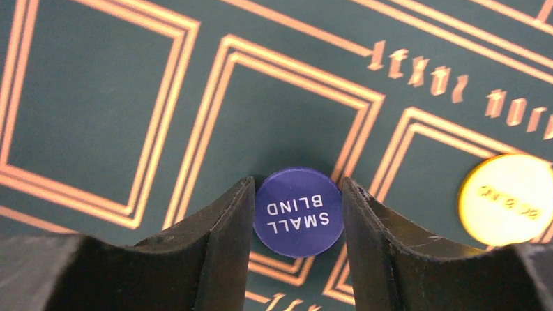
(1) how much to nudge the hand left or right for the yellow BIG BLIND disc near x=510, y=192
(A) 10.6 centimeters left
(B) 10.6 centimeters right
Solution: (B)
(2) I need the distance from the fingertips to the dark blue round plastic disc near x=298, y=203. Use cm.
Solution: 0.5 centimeters
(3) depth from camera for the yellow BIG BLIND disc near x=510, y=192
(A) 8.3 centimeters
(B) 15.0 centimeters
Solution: (B)
